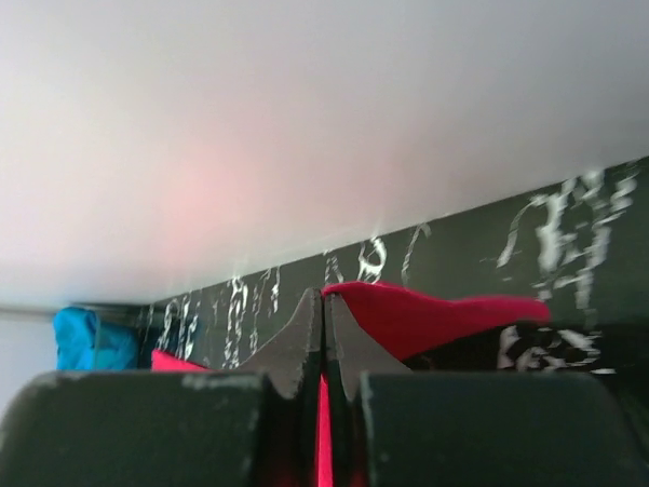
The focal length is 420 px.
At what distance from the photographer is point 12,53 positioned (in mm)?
126

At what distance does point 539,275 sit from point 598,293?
0.03 metres

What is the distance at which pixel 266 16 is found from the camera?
0.364 ft

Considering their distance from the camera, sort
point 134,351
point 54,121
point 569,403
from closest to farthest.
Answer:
point 569,403, point 54,121, point 134,351

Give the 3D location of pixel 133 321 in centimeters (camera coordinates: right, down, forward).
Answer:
(-35.1, 14.3, 77.5)

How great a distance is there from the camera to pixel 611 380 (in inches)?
6.82

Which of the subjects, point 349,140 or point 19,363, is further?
point 19,363

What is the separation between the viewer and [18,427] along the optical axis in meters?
0.03

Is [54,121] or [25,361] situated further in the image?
[25,361]

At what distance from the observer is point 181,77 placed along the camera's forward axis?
136 mm

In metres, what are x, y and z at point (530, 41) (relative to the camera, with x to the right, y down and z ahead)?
(0.058, -0.057, 0.118)

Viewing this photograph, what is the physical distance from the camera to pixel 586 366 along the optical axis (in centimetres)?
18.2

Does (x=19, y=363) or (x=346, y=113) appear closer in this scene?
(x=346, y=113)

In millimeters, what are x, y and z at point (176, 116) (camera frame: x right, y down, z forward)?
(-55, -48, 158)

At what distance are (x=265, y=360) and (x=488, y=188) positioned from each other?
0.570 ft

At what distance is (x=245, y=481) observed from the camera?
0.102 ft

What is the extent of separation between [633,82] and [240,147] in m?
0.14

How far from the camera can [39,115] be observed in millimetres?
158

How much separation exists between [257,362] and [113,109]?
0.12 meters

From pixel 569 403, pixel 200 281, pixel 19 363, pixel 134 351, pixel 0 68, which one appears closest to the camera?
pixel 569 403

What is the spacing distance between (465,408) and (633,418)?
183 millimetres

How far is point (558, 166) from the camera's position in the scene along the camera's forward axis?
19.3 centimetres

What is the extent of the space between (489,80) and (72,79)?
0.14 meters
